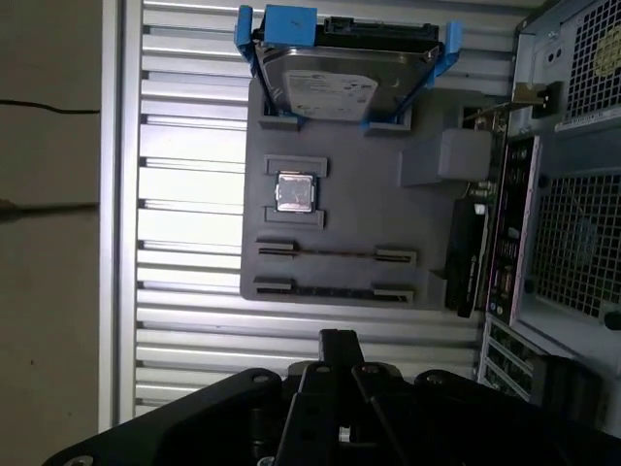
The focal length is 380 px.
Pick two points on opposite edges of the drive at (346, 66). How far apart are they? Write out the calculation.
Physical size: about 11.1 cm
Edges: (244, 56), (436, 76)
Size in pixels = sqrt((436 - 244)^2 + (76 - 56)^2) = 193 px
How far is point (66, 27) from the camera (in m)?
1.121
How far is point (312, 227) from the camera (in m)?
0.348
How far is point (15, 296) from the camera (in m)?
1.192
